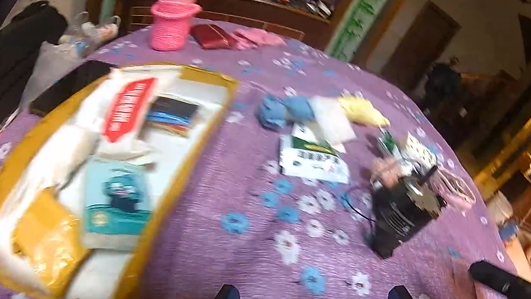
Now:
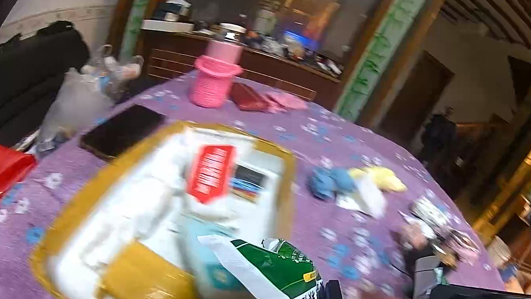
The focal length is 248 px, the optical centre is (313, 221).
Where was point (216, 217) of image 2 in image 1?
[126, 155]
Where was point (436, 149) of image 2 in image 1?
[439, 98]
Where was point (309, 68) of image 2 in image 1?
[296, 9]
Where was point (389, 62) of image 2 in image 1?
[385, 3]
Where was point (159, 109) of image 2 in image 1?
[114, 60]
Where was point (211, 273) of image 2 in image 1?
[90, 216]
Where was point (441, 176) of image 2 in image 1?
[442, 126]
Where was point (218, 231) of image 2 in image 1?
[122, 170]
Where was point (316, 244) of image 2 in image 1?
[251, 179]
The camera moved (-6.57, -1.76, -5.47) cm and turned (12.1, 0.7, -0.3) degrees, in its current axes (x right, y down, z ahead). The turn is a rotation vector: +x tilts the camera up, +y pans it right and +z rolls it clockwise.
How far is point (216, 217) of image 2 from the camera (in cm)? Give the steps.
Same point in image 1: (126, 155)
Lens distortion: too large to triangulate
Depth by eye ≈ 21.3 cm
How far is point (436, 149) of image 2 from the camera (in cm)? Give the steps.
Same point in image 1: (439, 98)
Lens distortion: too large to triangulate
Depth by eye ≈ 304.2 cm
